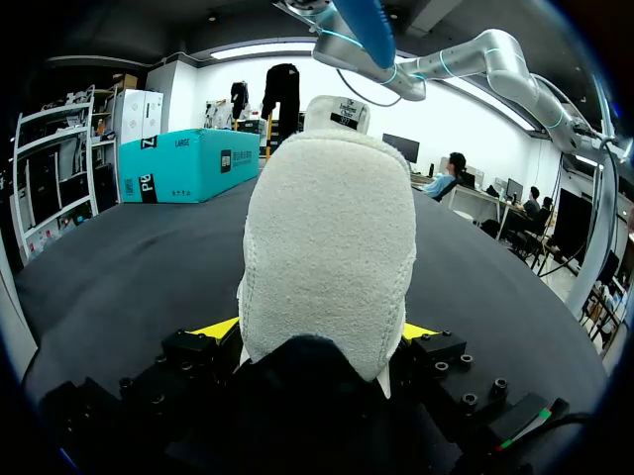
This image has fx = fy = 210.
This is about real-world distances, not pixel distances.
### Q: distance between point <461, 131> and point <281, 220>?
402.5 cm

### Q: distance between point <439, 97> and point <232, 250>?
388.5 cm

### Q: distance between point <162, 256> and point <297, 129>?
229.0 cm

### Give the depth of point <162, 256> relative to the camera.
19.4 cm

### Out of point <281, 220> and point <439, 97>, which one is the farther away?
point <439, 97>

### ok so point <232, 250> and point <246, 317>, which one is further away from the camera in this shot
point <232, 250>

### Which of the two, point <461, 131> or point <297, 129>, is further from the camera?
point <461, 131>

